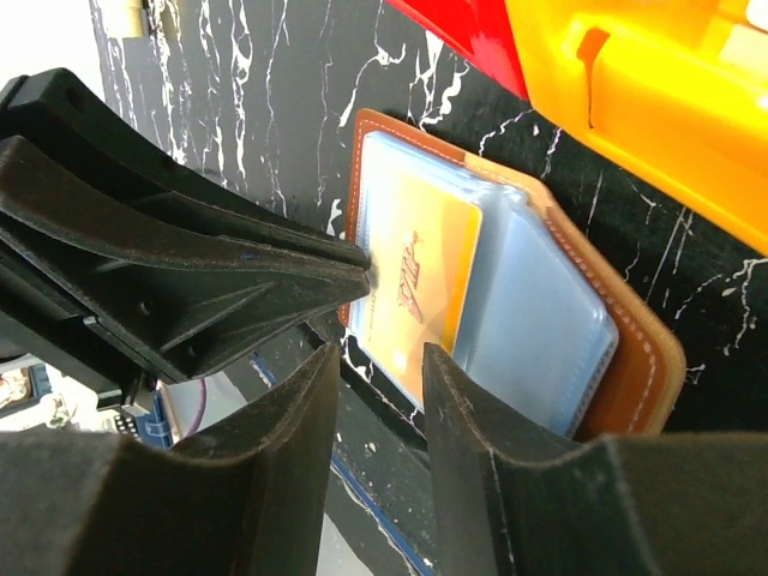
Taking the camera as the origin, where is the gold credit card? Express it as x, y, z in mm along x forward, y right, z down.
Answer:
158, 14, -21
